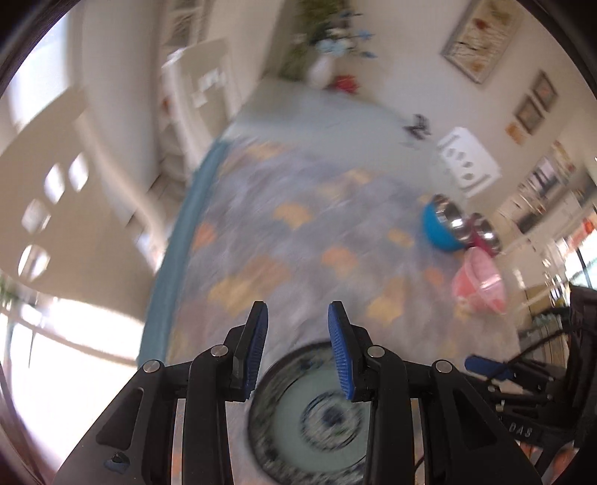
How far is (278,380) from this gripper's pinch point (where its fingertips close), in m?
0.105

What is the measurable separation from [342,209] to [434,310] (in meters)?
0.226

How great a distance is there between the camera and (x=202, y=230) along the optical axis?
10.50 inches

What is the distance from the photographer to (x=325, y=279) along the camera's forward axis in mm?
284

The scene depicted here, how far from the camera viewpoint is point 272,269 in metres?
0.269

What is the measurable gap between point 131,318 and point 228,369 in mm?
450

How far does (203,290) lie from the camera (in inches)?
9.07

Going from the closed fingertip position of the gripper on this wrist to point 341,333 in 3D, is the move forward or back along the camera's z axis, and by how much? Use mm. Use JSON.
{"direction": "back", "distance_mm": 40}

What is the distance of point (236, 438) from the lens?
0.158 meters

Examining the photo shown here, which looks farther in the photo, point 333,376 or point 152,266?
point 152,266

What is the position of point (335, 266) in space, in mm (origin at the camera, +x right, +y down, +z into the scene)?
(52, 24, 298)

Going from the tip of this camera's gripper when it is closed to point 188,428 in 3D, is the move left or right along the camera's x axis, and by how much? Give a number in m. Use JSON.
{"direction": "left", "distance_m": 0.027}

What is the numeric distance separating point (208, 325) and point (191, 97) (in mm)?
479

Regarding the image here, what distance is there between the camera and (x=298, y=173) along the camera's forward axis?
0.380 m

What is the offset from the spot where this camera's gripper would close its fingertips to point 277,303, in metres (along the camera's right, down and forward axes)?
(-0.020, 0.026, 0.119)

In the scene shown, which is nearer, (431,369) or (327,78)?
(431,369)

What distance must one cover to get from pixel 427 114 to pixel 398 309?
3.512 feet

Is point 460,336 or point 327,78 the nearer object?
point 460,336

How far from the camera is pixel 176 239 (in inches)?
9.81

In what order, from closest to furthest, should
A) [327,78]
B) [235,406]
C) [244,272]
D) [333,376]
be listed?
[235,406] → [333,376] → [244,272] → [327,78]

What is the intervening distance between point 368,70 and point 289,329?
103.0 cm

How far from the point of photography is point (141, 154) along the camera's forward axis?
0.936m

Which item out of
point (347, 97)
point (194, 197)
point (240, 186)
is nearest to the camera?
point (194, 197)

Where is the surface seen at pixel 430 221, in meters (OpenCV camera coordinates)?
(0.250, -0.051, 0.371)

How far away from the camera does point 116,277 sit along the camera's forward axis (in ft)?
1.117

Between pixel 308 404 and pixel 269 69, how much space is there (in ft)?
3.410

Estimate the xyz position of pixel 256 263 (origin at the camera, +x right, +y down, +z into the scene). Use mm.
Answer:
(-47, 18, 267)
